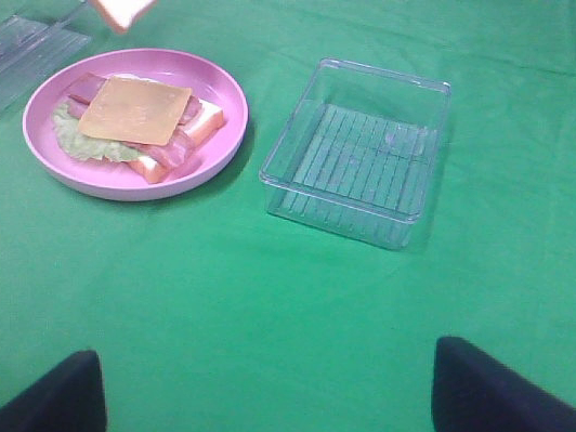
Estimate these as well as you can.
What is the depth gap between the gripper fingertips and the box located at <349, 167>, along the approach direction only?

401 mm

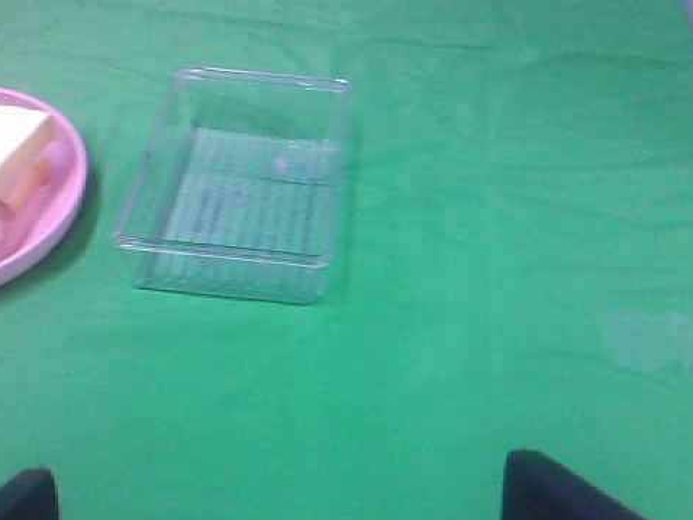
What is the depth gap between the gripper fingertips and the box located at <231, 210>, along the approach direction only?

407 mm

